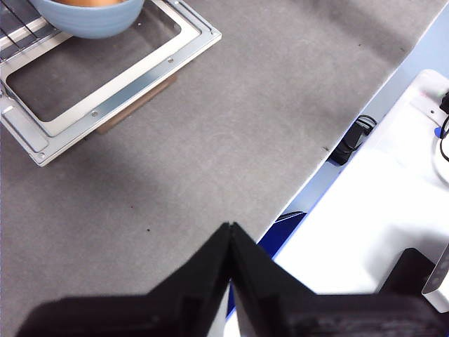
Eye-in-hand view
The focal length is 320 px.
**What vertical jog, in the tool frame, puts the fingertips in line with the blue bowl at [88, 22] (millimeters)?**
98 millimeters up

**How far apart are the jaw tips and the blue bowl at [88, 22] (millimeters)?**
325 millimeters

